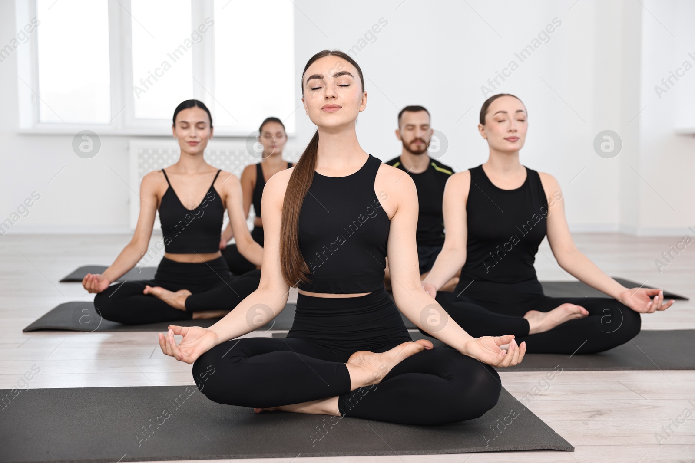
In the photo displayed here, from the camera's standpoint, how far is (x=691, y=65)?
5633 millimetres

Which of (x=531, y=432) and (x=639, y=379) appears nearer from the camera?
(x=531, y=432)

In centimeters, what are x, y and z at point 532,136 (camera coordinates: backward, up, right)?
(-609, 91, 177)

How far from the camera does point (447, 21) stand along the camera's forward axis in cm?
597

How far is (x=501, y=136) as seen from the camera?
2.32 metres

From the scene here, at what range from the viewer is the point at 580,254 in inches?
88.9

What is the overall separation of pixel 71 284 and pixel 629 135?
4930 millimetres

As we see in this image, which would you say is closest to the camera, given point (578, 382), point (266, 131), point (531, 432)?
point (531, 432)

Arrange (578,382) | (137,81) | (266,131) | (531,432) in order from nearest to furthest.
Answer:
(531,432)
(578,382)
(266,131)
(137,81)

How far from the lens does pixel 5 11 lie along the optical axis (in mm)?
5578

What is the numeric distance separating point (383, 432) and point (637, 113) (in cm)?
522

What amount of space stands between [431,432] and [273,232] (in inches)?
24.3

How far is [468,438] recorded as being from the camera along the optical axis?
1.44m

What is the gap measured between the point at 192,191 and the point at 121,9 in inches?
144

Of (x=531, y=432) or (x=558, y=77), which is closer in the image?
(x=531, y=432)

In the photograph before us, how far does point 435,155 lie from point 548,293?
119 inches

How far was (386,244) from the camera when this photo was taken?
5.45 ft

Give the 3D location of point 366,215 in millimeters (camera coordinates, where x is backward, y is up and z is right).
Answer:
(-1604, 40, 49)

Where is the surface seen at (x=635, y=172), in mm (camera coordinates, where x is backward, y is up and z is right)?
(-5832, 545, 2641)

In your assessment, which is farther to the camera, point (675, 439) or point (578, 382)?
point (578, 382)

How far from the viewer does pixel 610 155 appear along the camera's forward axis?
6145mm

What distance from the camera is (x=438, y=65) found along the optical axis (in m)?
6.00

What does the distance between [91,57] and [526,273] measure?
16.0 ft
